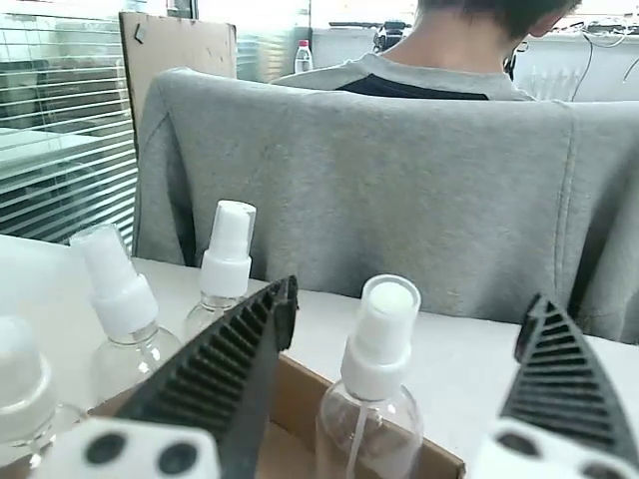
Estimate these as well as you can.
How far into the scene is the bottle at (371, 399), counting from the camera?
The bottle at (371, 399) sits about 15.9 centimetres away.
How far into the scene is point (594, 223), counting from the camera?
Point (594, 223) sits about 37.4 centimetres away.
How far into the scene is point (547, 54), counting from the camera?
Point (547, 54) sits about 182.7 centimetres away.
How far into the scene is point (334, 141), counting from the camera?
Point (334, 141) sits about 38.1 centimetres away.
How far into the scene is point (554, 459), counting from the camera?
Point (554, 459) sits about 6.9 centimetres away.
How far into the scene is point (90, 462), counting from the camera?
Point (90, 462) sits about 6.8 centimetres away.
